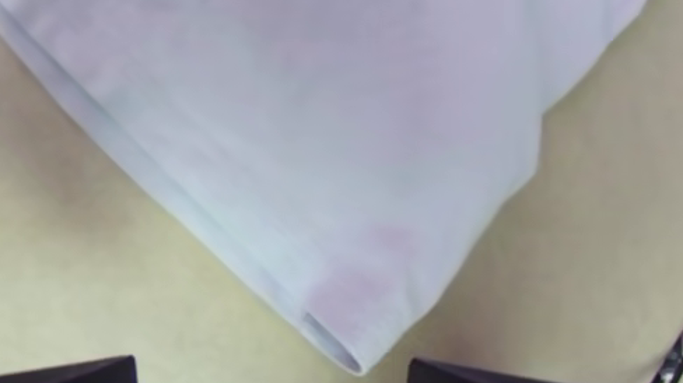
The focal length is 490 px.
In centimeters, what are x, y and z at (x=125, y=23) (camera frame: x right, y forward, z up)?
(-6.9, 14.1, 5.7)

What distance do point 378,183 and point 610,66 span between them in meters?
0.156

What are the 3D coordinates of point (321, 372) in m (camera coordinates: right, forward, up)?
(-0.006, 0.169, -0.066)

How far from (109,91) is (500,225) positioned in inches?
6.21

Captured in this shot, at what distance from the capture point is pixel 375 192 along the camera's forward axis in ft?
0.572

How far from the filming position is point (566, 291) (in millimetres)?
214

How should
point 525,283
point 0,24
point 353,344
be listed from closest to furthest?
1. point 0,24
2. point 353,344
3. point 525,283

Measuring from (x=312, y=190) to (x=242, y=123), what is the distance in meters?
0.033

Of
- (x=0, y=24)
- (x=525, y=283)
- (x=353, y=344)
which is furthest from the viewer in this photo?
(x=525, y=283)

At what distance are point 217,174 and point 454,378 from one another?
0.329 ft

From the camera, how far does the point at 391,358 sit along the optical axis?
0.589ft

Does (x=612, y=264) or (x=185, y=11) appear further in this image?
(x=612, y=264)

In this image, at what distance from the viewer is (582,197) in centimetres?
21.6

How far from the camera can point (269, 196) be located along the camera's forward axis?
160 mm

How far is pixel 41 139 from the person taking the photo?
0.132 m

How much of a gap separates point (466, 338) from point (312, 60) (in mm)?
126

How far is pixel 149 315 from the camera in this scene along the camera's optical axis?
146 mm

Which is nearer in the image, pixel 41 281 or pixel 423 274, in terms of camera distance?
pixel 41 281

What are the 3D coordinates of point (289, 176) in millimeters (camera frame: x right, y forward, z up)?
(-18, 163, 5)

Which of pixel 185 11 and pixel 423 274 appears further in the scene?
pixel 423 274

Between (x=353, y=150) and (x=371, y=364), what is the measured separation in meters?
0.079

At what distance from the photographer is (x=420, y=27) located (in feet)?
0.591

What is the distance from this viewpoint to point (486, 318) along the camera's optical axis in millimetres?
196
